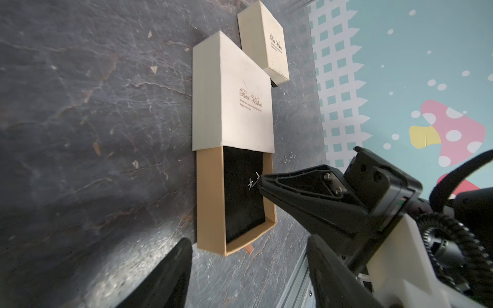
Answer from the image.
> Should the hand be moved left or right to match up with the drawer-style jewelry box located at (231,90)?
left
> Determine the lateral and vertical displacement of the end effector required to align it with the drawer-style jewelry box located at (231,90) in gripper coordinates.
1.4 centimetres to the left / 6.3 centimetres up
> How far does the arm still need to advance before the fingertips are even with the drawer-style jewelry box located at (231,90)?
about 9.2 centimetres
